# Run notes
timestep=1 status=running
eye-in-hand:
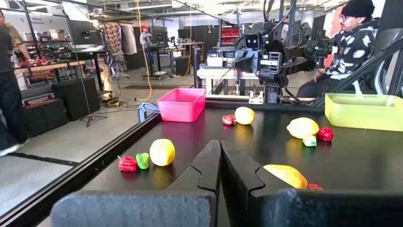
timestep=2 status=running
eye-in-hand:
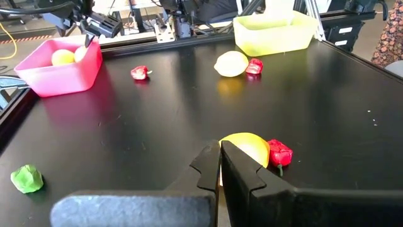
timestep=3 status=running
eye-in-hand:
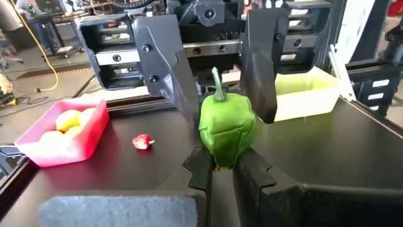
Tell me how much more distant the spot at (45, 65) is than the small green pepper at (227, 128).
The front-to-back separation from the small green pepper at (227, 128) back to the spot at (45, 65) is 4.06 m.
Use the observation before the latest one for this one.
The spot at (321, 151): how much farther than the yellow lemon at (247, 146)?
The offset in depth of the spot at (321, 151) relative to the yellow lemon at (247, 146) is 0.05 m.
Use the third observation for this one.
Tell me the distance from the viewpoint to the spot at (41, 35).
By my estimate, the spot at (41, 35) is 4.29 m from the camera.
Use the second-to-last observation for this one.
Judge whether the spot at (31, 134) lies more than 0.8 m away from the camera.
No
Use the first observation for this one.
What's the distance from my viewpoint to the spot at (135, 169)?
The spot at (135, 169) sits 0.41 m from the camera.
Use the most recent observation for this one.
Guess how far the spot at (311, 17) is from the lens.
The camera sees the spot at (311, 17) at a depth of 0.15 m.
